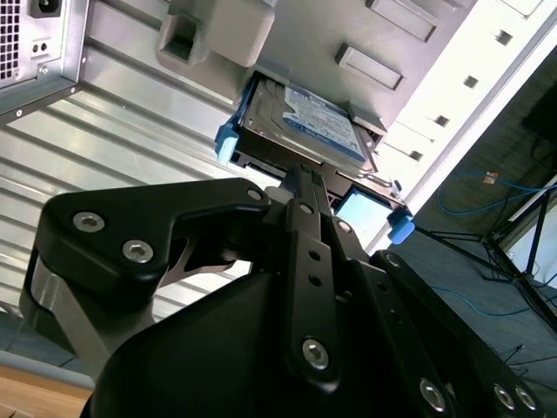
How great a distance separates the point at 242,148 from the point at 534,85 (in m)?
1.26

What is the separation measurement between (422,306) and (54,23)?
1.062 feet

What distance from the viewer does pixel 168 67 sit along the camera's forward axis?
11.85 inches

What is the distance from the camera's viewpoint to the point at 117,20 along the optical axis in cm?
28.8

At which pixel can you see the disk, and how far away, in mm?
(305,122), 221 mm

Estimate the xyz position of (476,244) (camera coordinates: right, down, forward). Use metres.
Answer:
(0.806, 0.151, 1.385)

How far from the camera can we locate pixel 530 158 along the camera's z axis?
3.907ft

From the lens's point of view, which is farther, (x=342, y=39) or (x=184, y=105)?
(x=184, y=105)

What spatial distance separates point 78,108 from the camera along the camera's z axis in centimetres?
33.0

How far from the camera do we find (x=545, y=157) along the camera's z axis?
3.886 ft

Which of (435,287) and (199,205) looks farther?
(435,287)

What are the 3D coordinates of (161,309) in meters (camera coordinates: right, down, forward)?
(-0.161, 0.142, 0.474)

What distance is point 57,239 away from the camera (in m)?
0.07

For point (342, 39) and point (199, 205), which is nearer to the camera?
point (199, 205)

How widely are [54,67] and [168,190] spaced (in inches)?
10.77

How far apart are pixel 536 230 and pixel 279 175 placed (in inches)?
47.94

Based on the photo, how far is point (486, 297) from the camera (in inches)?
60.79

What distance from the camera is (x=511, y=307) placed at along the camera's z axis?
157.9cm
